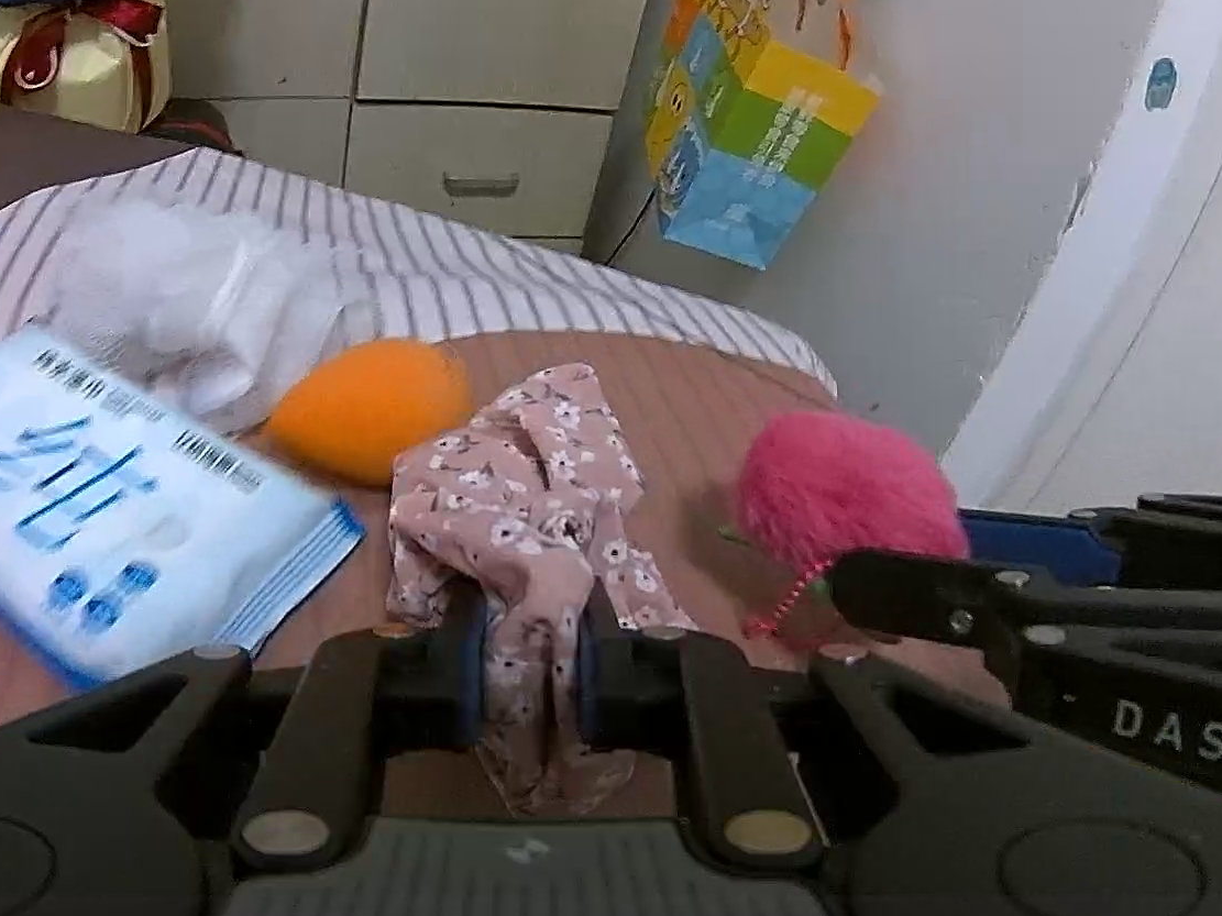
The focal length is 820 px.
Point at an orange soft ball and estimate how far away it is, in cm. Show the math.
Position in the image: (381, 397)
Opposite edges: (306, 462), (447, 350)
Apparent span = √((447 - 306)² + (462 - 350)²) = 180 px
Actual span ≈ 4.8 cm
Depth = focal length · actual span / apparent span = 820 · 4.8 / 180 = 21.9 cm
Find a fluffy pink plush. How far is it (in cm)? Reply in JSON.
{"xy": [827, 482], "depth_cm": 18.2}
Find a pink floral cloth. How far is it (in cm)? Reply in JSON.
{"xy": [521, 501], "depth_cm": 14.7}
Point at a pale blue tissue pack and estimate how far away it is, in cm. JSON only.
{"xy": [124, 537], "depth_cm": 16.5}
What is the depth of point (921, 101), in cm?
54.3
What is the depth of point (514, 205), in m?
1.057
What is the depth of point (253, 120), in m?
0.853
